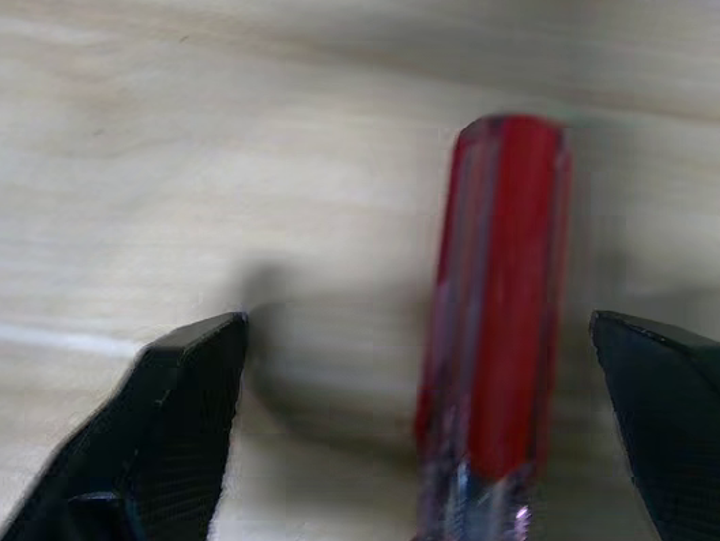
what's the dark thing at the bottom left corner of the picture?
a black gripper finger
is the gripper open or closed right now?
open
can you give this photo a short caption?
red and clear handle between gripper fingers
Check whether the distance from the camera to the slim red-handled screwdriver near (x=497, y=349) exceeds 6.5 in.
Nope.
